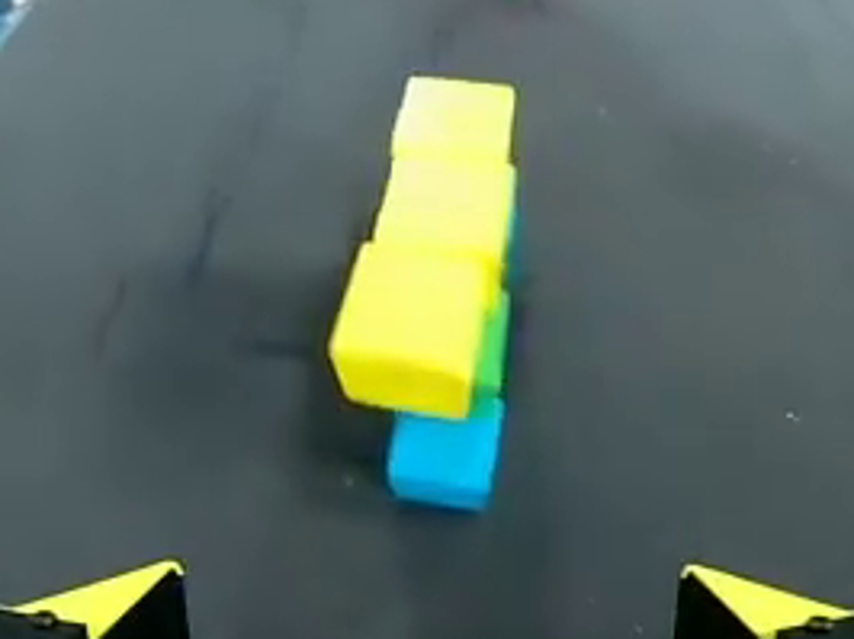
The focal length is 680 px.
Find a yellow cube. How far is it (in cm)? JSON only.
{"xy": [415, 306], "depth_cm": 15.4}
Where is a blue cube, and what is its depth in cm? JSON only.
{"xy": [444, 460], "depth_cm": 19.8}
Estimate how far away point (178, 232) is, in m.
0.279
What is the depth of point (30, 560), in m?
0.214
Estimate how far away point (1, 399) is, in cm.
24.5
